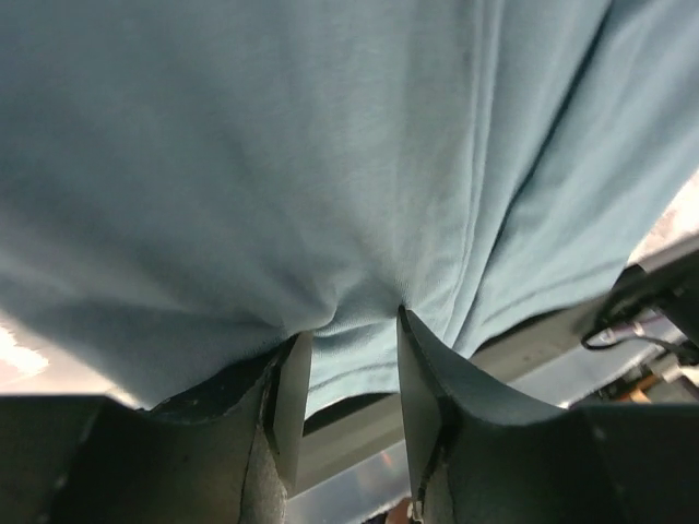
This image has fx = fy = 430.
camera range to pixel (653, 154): 173 mm.
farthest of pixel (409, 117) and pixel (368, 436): Pixel (368, 436).
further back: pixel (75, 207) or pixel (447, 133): Pixel (447, 133).
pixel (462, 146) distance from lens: 126 mm.
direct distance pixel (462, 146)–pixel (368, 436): 235 mm.
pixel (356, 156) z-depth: 110 mm.
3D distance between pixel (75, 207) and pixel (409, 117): 79 mm.
